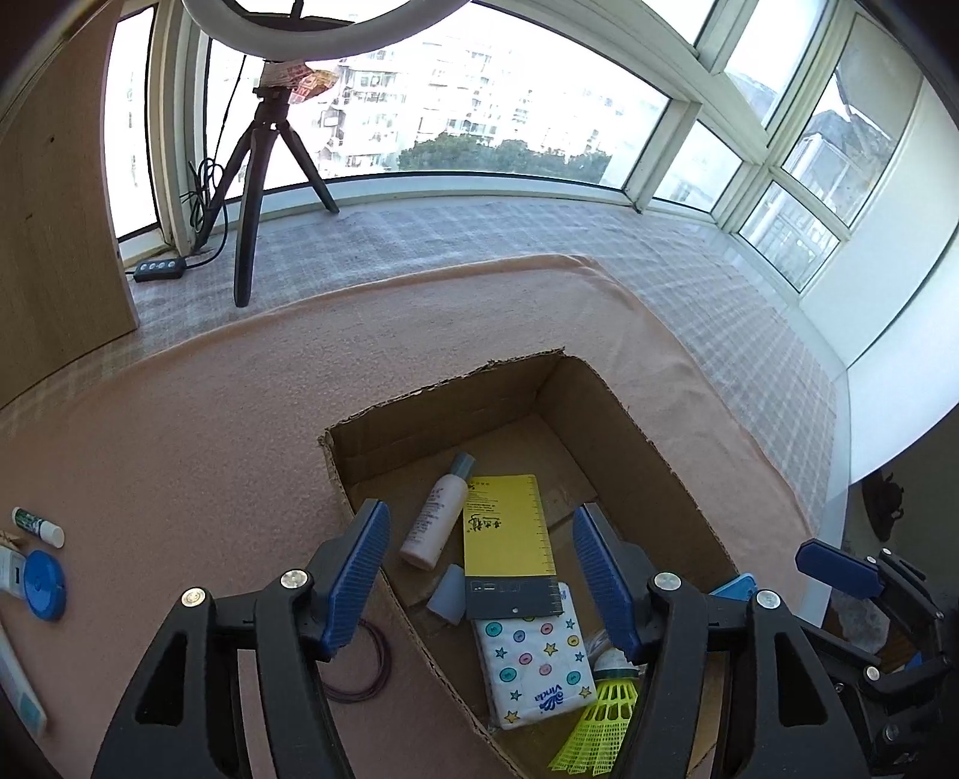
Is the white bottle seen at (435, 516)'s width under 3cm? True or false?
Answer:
True.
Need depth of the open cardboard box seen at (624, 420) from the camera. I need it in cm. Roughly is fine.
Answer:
22cm.
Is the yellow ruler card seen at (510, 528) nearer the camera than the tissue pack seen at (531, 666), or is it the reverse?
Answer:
The tissue pack.
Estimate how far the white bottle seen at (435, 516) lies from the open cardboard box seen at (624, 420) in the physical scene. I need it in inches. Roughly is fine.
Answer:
5in.
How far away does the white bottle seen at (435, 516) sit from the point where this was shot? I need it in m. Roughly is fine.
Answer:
0.19m.
